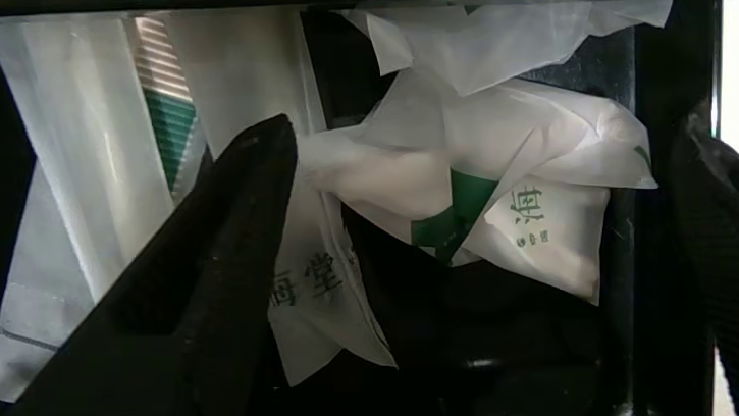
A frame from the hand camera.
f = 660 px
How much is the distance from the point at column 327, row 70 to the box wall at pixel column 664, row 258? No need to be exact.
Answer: 101 mm
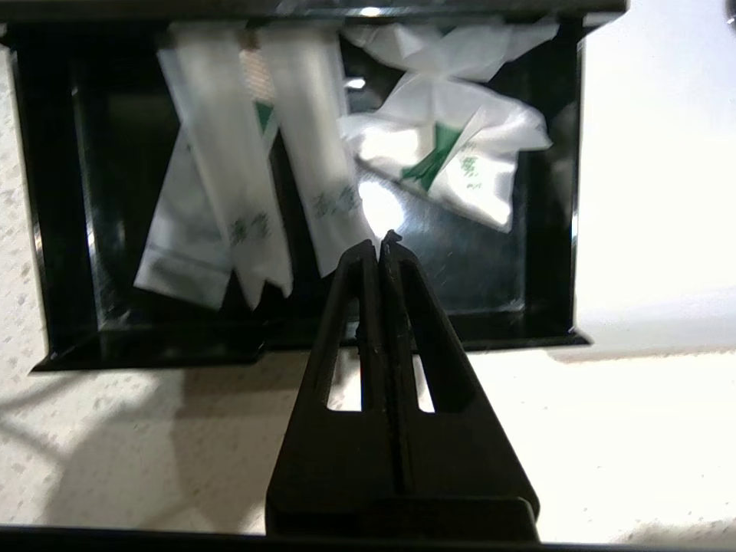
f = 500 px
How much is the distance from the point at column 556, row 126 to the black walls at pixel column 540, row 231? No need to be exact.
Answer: 45 mm
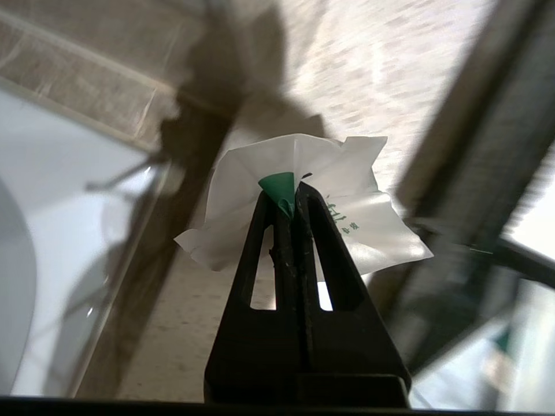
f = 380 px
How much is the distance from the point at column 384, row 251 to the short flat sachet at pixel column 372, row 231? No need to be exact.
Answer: 8 mm
